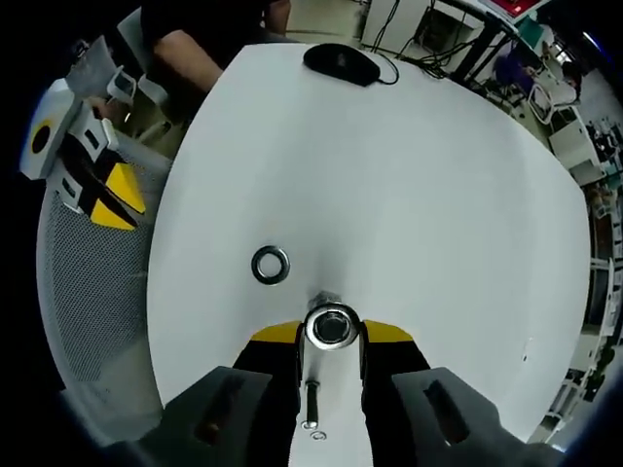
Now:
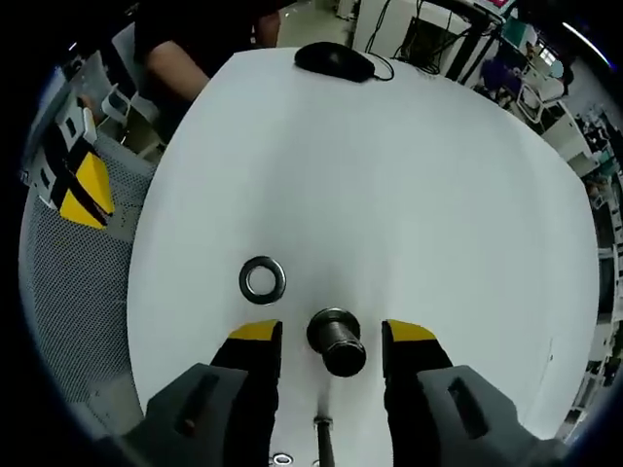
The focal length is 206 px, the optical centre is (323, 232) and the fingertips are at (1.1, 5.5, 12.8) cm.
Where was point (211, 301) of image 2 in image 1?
[226, 281]
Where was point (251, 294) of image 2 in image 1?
[261, 276]
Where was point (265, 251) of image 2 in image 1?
[273, 241]
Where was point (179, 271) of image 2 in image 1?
[197, 257]
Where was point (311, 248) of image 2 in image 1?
[311, 240]
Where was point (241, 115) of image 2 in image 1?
[252, 116]
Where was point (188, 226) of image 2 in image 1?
[205, 219]
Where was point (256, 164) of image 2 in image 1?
[265, 165]
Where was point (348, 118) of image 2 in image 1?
[350, 123]
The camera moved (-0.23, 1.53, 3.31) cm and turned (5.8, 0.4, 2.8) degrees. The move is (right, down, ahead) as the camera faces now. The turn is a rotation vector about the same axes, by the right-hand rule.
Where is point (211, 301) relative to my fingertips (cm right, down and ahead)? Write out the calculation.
Same point in image 1: (226, 281)
Lens distortion: too large to triangulate
Depth by eye: about 14.0 cm
Right of the camera: about -8.9 cm
Down from the camera: about 5.5 cm
From the fingertips = (right, down, depth) - fingertips = (-8.9, 5.5, 14.0) - (1.1, 5.5, 12.8) = (-10.0, 0.0, 1.2) cm
Is that point where the fingertips would close? no
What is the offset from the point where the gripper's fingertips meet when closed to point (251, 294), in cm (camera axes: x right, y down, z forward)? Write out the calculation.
Same point in image 1: (261, 276)
Lens distortion: small
Without the rotation = (261, 276) rotated by (-5.8, -0.4, -2.8) degrees = (260, 302)
Disparity in x = 260 - 251 = 9 px, too small to triangulate
Depth by eye: about 14.2 cm
Right of the camera: about -5.4 cm
Down from the camera: about 4.6 cm
From the fingertips = (right, down, depth) - fingertips = (-5.4, 4.6, 14.2) - (1.1, 5.5, 12.8) = (-6.5, -0.9, 1.4) cm
Is that point where the fingertips would close? no
